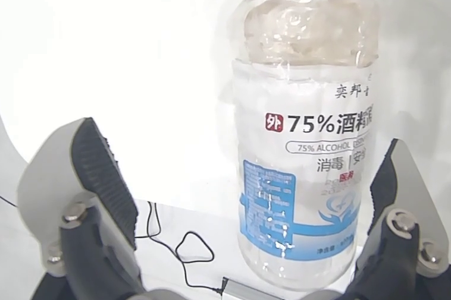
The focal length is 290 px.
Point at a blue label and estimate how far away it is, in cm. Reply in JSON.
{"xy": [268, 200], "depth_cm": 11.7}
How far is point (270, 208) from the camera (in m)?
0.12
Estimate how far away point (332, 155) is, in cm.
10.7
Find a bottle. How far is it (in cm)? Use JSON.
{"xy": [307, 50], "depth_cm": 9.8}
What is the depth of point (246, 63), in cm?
10.7
